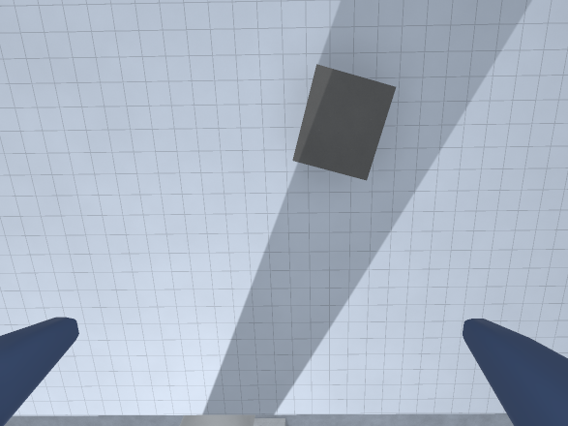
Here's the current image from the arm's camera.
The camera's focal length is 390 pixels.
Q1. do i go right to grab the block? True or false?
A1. True

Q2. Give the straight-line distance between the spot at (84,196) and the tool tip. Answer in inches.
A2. 11.4

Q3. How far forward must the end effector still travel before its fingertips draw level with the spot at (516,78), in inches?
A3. 8.7

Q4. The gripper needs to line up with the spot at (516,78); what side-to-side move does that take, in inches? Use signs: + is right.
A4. +6.7

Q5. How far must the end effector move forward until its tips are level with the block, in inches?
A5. 7.1

